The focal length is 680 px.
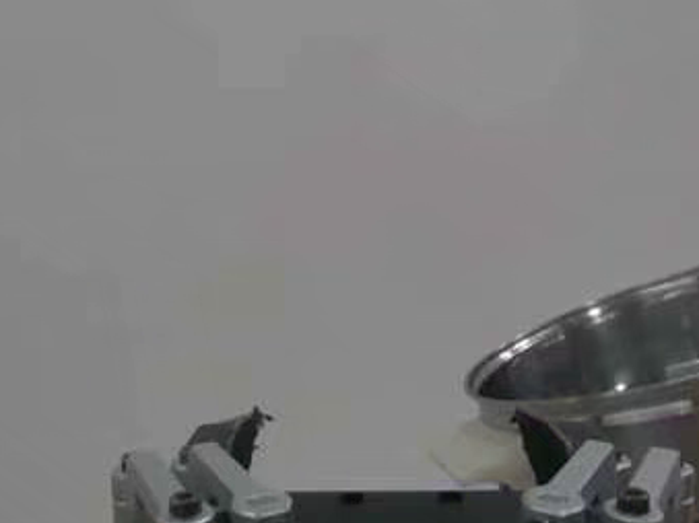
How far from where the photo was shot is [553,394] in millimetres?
528

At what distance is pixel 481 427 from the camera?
43.0 centimetres

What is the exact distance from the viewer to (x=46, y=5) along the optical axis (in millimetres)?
654

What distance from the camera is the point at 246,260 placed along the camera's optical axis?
70.1 cm

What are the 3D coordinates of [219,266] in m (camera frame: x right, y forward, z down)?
(-0.133, 0.696, 0.006)

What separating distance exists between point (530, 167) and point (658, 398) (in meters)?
0.483

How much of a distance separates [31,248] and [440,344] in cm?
43.0

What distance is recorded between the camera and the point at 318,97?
70.8cm

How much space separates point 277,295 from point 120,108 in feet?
0.793

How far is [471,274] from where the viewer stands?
750 mm

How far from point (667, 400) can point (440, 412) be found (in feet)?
1.460

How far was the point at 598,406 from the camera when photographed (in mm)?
335

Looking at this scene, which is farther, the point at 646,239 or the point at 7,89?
the point at 646,239

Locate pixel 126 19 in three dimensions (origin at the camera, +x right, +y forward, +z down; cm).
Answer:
(-21.8, 66.8, -23.6)

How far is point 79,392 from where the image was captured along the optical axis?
0.674 m

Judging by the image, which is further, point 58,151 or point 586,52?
point 586,52

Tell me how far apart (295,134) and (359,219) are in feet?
0.360

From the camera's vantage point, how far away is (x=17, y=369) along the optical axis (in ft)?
2.180

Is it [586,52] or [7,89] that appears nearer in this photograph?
[7,89]

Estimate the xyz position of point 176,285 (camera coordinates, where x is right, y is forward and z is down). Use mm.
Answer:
(-175, 689, 24)

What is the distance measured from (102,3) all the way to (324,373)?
431 millimetres
